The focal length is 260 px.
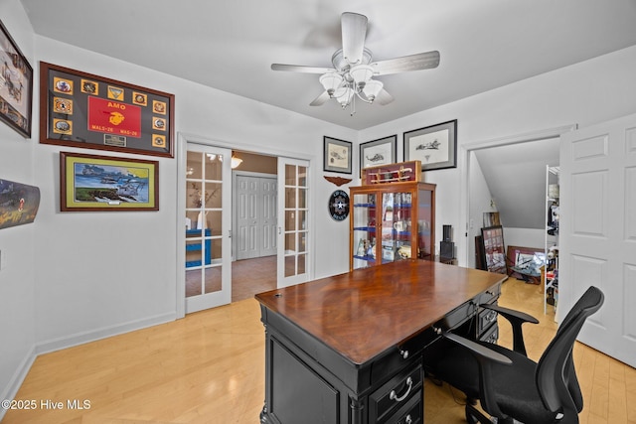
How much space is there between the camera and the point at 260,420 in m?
1.41

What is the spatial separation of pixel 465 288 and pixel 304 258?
9.08 ft

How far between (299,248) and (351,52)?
112 inches

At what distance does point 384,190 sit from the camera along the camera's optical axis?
3701mm

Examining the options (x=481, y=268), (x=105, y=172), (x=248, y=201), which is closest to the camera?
(x=105, y=172)

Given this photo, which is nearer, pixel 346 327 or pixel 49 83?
pixel 346 327

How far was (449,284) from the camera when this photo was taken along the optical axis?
5.32ft

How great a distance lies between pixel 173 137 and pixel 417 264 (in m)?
2.77

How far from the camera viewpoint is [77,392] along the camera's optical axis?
171 cm

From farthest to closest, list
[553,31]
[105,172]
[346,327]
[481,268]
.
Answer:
[481,268], [105,172], [553,31], [346,327]

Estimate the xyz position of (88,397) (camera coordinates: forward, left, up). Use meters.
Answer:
(1.67, 1.49, -1.21)

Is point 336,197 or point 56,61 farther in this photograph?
point 336,197

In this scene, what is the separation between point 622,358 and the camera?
2045 millimetres

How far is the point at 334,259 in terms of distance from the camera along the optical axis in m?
4.32

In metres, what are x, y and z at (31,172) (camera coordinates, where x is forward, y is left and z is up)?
(2.05, 2.29, 0.32)

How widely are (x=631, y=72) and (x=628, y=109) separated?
0.99ft

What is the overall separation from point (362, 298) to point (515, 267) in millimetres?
4347

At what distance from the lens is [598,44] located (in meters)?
2.13

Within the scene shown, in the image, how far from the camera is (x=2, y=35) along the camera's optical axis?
4.96 ft

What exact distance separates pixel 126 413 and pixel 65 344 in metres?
1.23

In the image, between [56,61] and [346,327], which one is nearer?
[346,327]

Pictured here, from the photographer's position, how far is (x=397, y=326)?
3.43 ft

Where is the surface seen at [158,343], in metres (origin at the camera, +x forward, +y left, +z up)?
(2.33, 1.45, -1.19)
